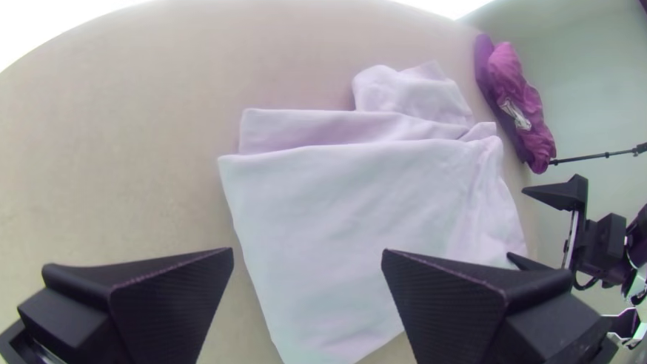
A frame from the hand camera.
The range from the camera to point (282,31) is 205 mm.
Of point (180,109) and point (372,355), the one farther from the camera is point (372,355).
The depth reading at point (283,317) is 135 mm.
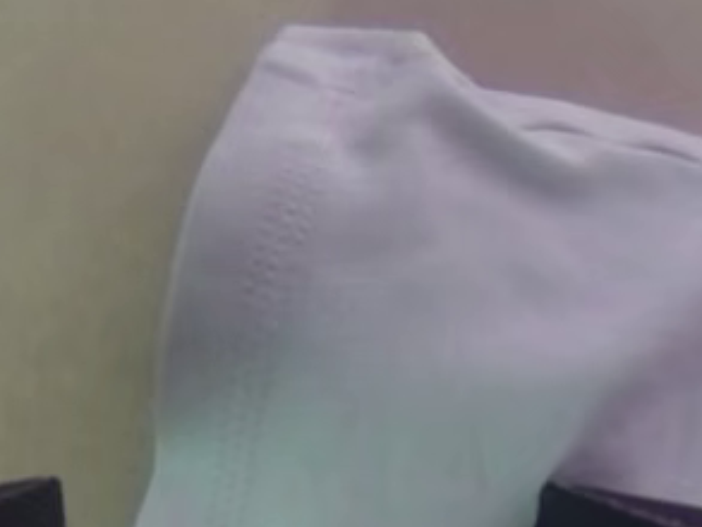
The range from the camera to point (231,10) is 159 mm.
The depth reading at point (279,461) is 130 mm.
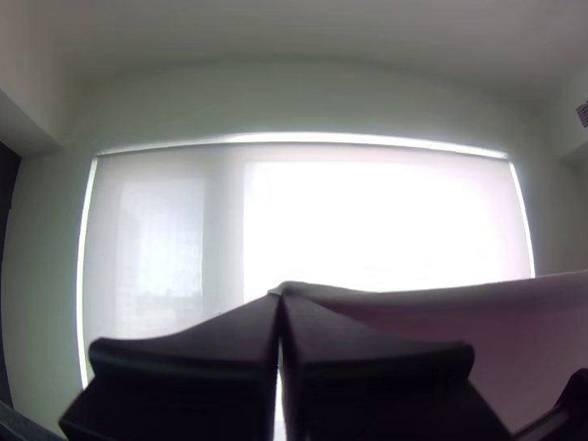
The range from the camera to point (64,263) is 818 mm.
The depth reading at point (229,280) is 863 mm.
